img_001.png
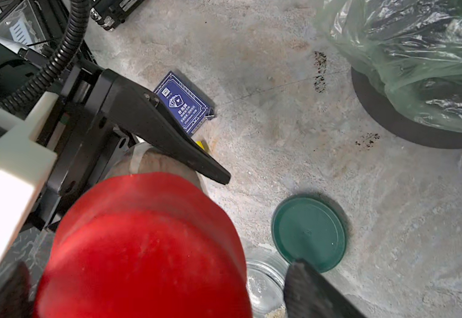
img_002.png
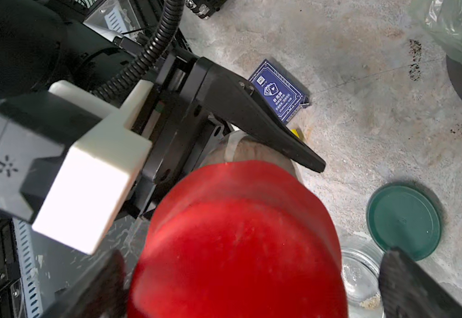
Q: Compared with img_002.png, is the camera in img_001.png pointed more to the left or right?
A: Right
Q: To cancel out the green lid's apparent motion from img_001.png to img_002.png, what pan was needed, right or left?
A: Right
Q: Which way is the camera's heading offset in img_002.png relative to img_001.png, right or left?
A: Left
